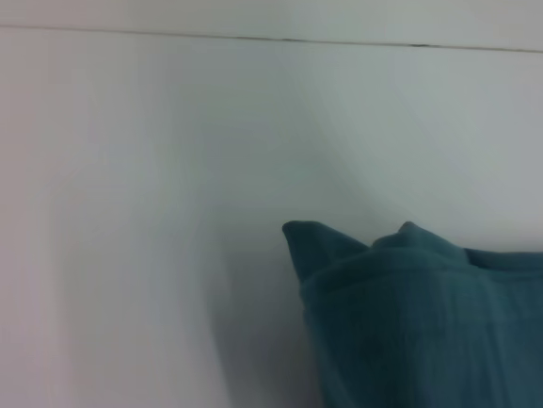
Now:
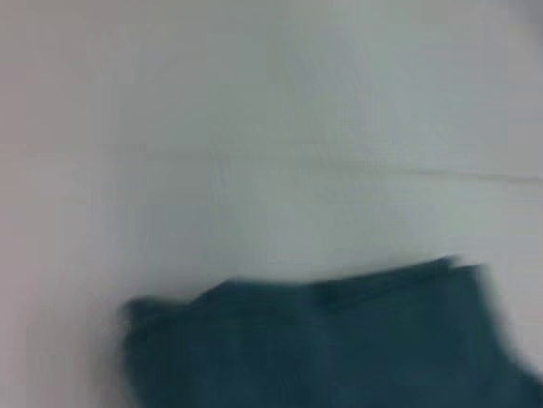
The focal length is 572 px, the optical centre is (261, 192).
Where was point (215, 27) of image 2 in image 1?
out of view
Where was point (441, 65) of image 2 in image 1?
out of view
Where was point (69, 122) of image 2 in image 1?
out of view
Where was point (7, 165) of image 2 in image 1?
out of view
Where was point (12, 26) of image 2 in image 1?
out of view
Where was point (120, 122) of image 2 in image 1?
out of view
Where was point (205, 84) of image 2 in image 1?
out of view
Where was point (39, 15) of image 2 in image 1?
out of view
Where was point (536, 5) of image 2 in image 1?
out of view
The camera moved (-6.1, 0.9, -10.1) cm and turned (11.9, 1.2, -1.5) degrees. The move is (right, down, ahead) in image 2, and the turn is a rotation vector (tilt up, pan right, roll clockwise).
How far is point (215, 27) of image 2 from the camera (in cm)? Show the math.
In image 1: out of view, so can't triangulate
Depth by eye ≈ 46.9 cm
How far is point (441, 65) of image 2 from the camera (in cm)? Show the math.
In image 1: out of view, so can't triangulate
Depth by eye ≈ 63.3 cm
